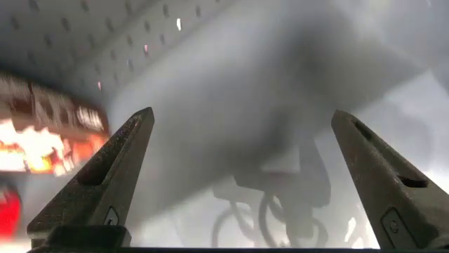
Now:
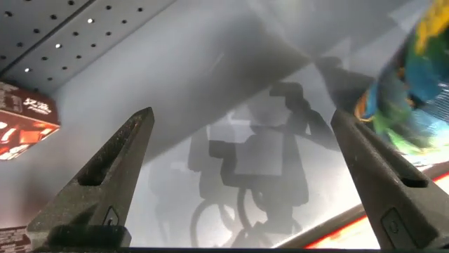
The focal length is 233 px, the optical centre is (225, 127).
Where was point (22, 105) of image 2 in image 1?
[75, 118]
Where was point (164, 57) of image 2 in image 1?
[225, 65]
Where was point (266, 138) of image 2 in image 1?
hidden
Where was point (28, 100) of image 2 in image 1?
[80, 112]
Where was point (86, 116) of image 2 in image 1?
hidden
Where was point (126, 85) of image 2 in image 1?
[181, 96]
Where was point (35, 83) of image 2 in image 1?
[89, 92]
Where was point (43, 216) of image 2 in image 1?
on the gripper
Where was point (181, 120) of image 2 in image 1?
[247, 140]
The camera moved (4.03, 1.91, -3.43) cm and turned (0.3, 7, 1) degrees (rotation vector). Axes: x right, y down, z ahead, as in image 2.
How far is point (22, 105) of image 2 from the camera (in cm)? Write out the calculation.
Match in image 1: (75, 118)
Lens distortion: small
Corrected for the turn = (75, 118) rotated by (-0.3, -7, -1) degrees = (31, 122)
Disparity in y = 122 - 105 = 17 px
Pixels from centre = 122 - 127 = -5 px
Depth = (focal length · move down - pixels from centre · move ahead) / disparity = (233 · 1.91 - (-5) · (-3.43)) / 17 = (445.03 - 17.15) / 17 = 427.88 / 17 = 25.2 cm
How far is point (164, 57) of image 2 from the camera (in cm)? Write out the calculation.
Match in image 1: (225, 65)
Lens distortion: small
Corrected for the turn = (225, 65) rotated by (-0.3, -7, -1) degrees = (195, 66)
Disparity in x = 195 - 164 = 31 px
Pixels from centre = 195 - 225 = -30 px
Depth = (focal length · move right - pixels from centre · move ahead) / disparity = (233 · 4.03 - (-30) · (-3.43)) / 31 = (938.99 - 102.9) / 31 = 836.09 / 31 = 27.0 cm
